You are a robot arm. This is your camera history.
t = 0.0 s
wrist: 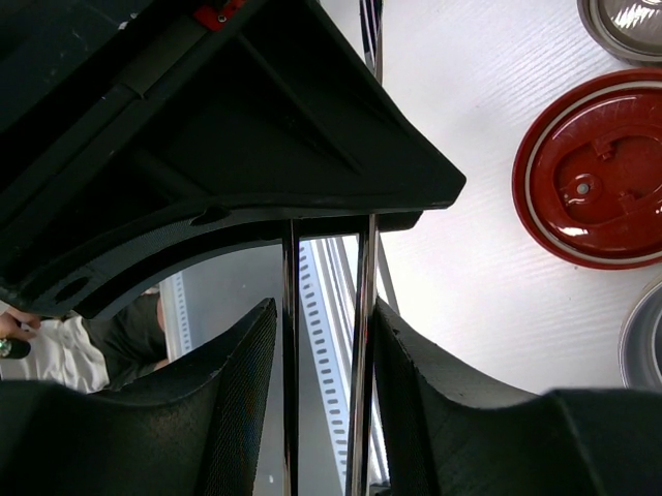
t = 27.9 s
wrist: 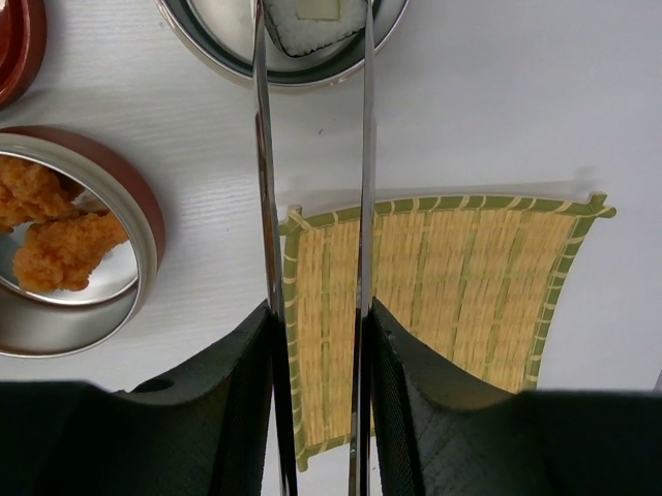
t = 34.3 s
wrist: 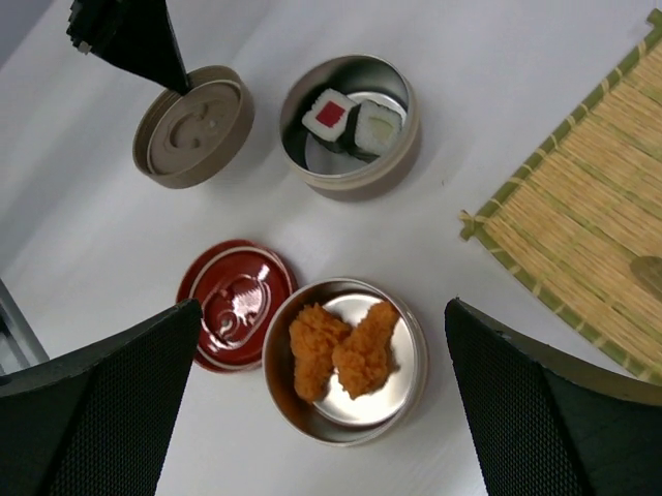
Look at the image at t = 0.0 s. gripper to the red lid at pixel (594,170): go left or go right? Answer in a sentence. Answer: To line up with the red lid at pixel (594,170), the gripper must shift right.
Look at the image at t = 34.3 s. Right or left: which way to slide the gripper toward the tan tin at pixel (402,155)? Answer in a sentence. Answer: The tan tin at pixel (402,155) is positioned to the gripper's right.
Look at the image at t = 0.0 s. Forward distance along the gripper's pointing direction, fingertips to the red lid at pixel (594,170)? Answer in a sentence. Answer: Counting only the direction the gripper points, the red lid at pixel (594,170) is ahead of the jaw tips by 4.8 in.
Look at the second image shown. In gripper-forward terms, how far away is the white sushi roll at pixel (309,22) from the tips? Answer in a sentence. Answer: The gripper's remaining advance to be level with the white sushi roll at pixel (309,22) is 4.4 in.
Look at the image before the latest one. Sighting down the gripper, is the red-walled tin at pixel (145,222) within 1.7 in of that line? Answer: no
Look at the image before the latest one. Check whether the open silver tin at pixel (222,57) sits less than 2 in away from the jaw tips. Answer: no
